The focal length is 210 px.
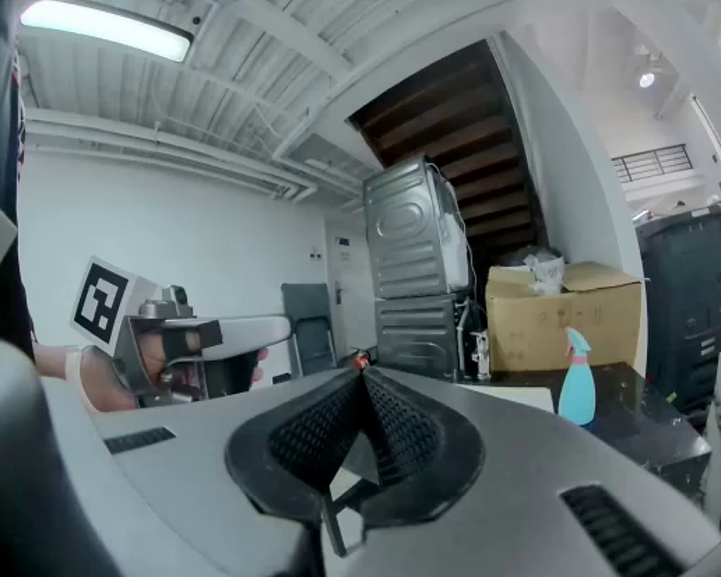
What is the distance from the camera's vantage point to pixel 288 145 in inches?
62.83

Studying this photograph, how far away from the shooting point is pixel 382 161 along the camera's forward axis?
5.814 feet

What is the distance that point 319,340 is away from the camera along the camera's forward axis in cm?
243.3

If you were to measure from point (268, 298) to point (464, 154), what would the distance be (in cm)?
254.1

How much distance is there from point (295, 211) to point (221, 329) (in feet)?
9.191

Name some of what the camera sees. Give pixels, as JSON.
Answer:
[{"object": "bottle", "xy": [576, 384]}]

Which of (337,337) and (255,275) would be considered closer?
(255,275)

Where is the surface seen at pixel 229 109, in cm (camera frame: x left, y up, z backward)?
(120.2, 154.2, -131.7)

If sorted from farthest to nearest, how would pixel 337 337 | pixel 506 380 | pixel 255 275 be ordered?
pixel 337 337 > pixel 255 275 > pixel 506 380

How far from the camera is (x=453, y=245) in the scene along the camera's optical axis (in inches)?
44.01

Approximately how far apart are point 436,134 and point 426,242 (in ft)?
4.058

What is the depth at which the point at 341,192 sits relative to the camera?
2603 millimetres

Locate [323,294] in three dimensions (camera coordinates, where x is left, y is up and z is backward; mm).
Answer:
(460, -73, -2617)

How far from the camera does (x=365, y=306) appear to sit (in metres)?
3.410

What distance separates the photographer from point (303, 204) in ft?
8.955

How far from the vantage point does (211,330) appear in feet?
0.463

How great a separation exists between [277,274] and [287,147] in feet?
4.578

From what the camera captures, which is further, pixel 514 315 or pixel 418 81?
pixel 418 81
